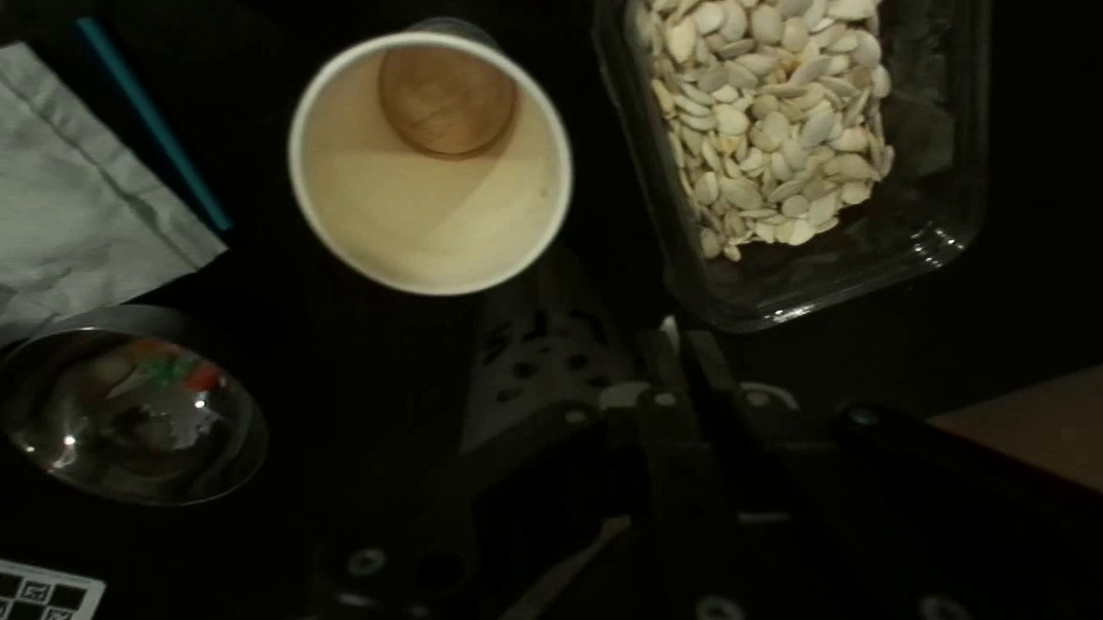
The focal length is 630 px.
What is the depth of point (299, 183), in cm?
19.9
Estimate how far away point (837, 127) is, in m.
0.295
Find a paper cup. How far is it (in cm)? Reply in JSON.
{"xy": [438, 225], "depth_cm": 25.7}
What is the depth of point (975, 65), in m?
0.246
